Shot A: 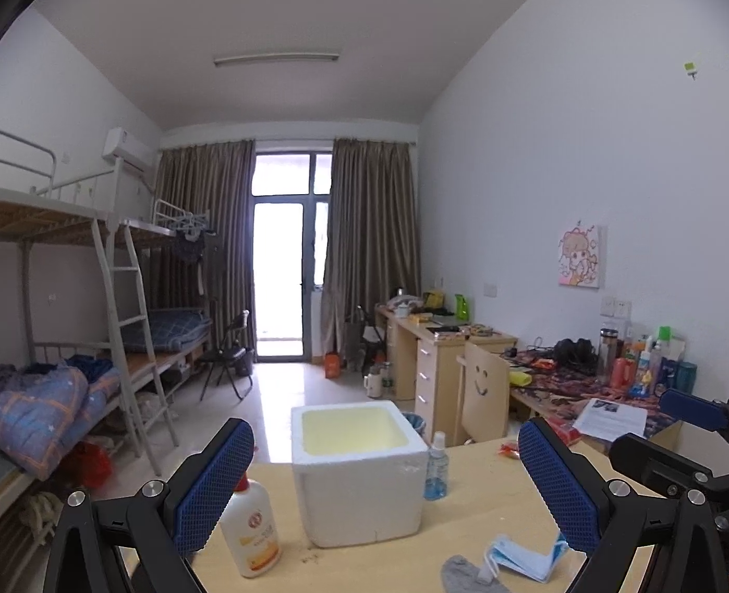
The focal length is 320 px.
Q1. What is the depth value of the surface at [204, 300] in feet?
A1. 11.1

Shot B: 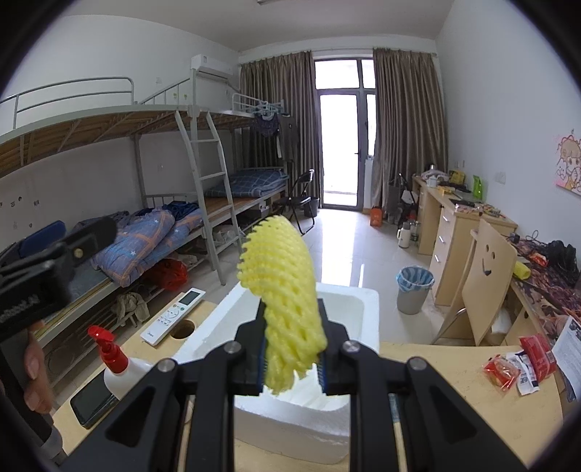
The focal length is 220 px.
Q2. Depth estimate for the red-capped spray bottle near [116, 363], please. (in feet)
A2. 0.5

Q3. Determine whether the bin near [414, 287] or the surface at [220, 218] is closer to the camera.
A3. bin near [414, 287]

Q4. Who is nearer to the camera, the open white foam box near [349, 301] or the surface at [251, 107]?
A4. open white foam box near [349, 301]

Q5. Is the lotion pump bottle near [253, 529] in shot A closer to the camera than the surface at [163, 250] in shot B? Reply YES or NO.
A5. YES.

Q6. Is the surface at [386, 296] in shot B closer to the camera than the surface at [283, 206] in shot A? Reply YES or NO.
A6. YES.

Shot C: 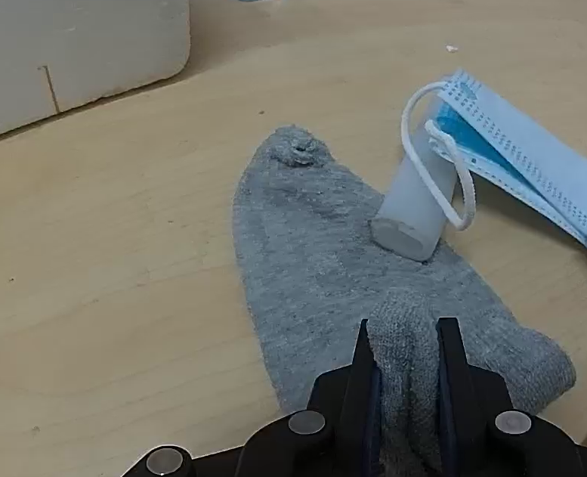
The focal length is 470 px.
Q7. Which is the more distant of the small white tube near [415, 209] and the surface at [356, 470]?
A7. small white tube near [415, 209]

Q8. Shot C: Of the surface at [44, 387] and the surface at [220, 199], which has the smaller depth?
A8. surface at [44, 387]

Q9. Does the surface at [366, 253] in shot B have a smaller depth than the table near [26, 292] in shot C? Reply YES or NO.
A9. NO.

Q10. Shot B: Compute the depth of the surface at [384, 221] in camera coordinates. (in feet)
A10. 10.1

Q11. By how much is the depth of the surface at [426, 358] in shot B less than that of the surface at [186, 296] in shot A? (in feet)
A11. 10.4

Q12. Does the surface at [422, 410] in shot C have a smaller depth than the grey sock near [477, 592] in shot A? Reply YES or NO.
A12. YES.

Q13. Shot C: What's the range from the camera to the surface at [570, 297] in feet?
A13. 0.5

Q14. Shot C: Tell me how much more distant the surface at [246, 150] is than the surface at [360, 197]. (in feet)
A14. 0.1

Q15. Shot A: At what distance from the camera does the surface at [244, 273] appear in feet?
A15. 11.8

